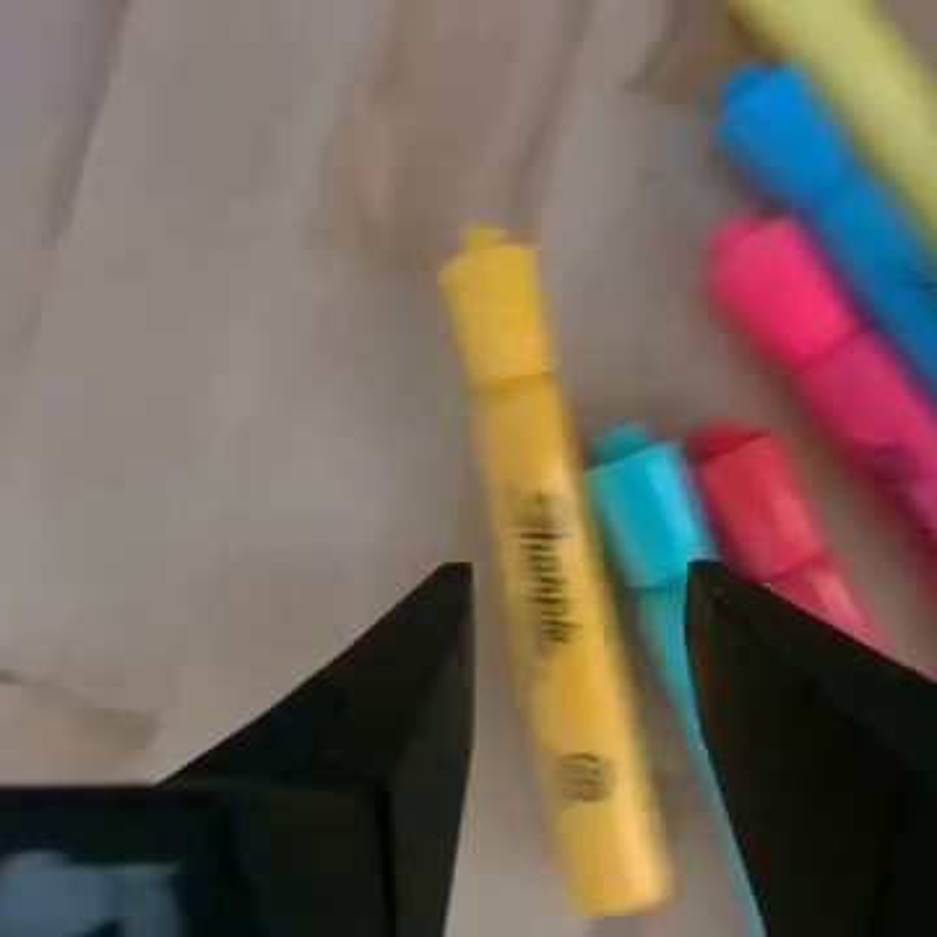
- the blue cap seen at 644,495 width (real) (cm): 1.7
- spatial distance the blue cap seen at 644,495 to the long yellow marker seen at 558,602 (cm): 2.4
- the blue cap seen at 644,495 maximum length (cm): 3.0
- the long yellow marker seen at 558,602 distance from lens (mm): 147
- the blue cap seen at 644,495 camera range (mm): 150
